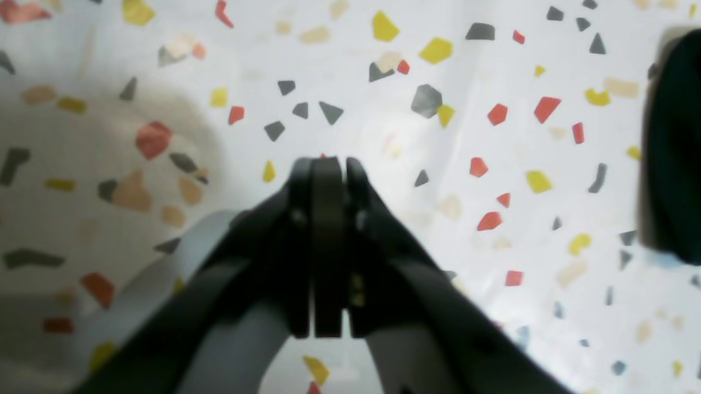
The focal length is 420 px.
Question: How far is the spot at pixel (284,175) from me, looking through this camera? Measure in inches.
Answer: 7 inches

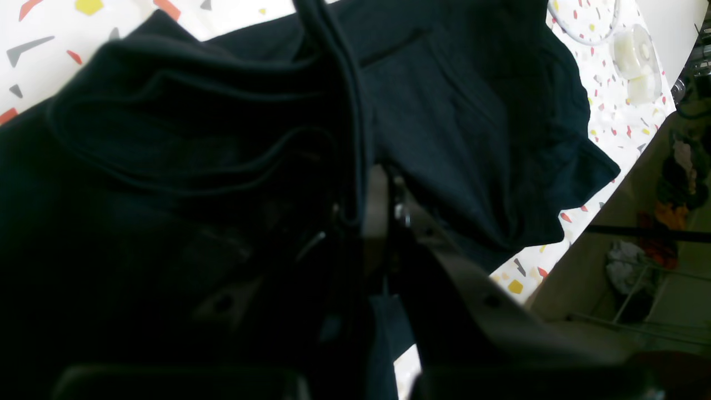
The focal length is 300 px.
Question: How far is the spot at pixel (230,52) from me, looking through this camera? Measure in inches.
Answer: 6 inches

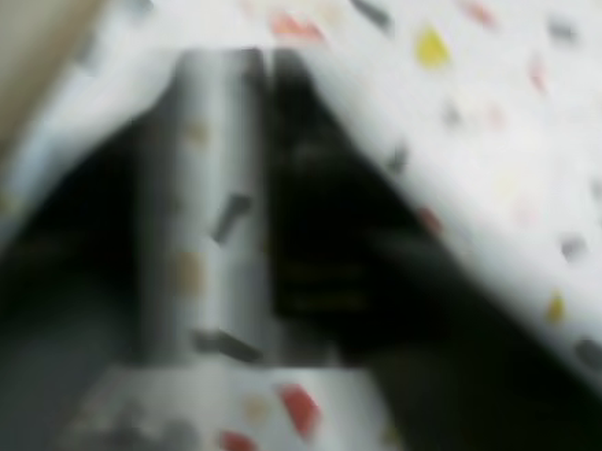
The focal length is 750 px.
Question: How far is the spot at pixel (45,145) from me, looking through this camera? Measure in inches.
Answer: 7 inches

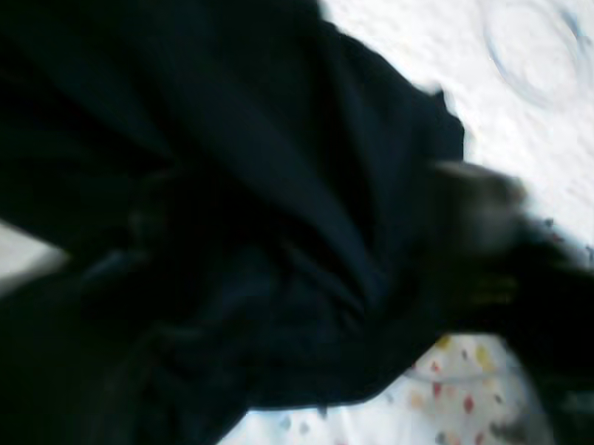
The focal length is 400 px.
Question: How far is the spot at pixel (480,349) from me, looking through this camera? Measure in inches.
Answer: 10 inches

